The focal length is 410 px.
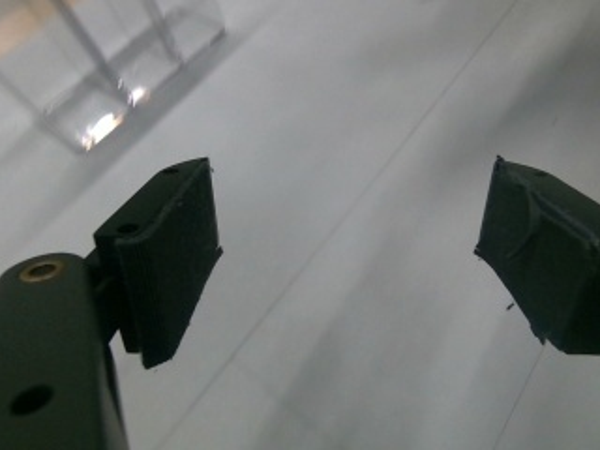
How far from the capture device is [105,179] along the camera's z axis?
0.224 m

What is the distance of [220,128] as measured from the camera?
0.228m

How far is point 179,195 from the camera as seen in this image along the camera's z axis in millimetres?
90

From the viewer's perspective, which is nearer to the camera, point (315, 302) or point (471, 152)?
point (315, 302)

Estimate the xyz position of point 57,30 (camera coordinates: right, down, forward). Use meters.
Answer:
(-0.113, -0.090, 0.195)

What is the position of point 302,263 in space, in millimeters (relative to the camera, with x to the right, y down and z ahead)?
(1, 17, 176)

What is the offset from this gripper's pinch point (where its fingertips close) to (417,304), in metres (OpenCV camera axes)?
(0.035, 0.036, 0.049)

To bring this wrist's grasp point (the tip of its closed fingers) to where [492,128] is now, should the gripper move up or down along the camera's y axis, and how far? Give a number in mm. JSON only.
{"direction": "up", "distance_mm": 43}

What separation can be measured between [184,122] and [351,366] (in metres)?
0.163

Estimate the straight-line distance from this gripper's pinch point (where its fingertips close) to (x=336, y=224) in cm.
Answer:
7.5

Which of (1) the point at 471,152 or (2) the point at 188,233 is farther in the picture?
(1) the point at 471,152

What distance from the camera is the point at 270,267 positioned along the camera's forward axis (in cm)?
17.8

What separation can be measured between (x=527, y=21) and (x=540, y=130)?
85mm

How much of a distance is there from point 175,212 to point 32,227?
170mm

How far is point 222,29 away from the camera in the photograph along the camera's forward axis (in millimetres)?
274

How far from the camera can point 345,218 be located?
0.599 ft

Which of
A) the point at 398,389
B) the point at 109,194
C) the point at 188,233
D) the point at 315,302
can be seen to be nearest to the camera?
the point at 188,233

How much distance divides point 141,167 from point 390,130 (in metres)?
0.133

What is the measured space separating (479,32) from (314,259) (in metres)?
0.169

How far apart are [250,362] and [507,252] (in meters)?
0.105

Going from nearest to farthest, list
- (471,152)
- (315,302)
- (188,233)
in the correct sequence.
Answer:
(188,233), (315,302), (471,152)

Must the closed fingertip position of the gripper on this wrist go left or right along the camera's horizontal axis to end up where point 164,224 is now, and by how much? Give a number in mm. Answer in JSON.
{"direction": "left", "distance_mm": 37}

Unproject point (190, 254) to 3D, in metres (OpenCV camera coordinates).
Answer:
(-0.025, 0.007, 0.093)

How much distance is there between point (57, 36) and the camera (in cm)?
19.6

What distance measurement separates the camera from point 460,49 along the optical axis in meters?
0.225

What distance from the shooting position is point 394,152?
196mm

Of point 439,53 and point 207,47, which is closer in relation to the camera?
point 439,53
